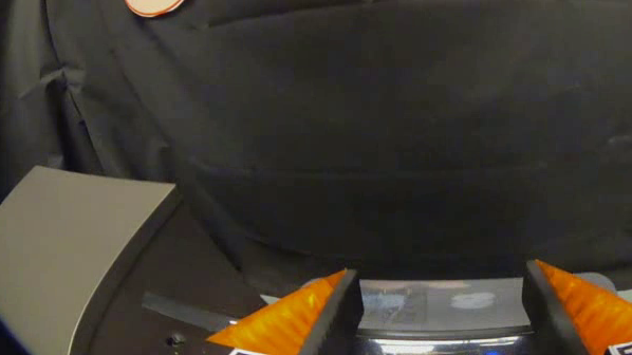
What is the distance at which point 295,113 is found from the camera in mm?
677

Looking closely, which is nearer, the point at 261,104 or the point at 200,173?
the point at 261,104

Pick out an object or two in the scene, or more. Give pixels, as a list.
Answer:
- pale glossy panel [440,304]

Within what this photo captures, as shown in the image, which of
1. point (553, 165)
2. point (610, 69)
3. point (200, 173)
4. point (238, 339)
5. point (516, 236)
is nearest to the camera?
point (238, 339)

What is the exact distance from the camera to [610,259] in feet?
2.55

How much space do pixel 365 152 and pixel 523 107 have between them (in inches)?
13.12

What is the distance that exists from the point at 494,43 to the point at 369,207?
1.624 feet

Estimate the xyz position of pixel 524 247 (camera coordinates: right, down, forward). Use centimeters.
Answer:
(54.1, 24.0, 78.1)

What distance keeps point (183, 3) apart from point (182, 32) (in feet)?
0.23

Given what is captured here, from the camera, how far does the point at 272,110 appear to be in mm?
689

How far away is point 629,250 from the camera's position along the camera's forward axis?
739mm

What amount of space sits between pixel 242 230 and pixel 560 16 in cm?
101.0

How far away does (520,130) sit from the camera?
22.20 inches

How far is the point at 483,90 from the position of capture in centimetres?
53.5

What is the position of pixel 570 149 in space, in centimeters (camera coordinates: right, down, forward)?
(51.7, -5.4, 55.8)

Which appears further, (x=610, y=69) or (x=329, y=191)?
(x=329, y=191)

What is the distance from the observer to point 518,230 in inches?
29.18

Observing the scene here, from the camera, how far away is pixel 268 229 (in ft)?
3.17
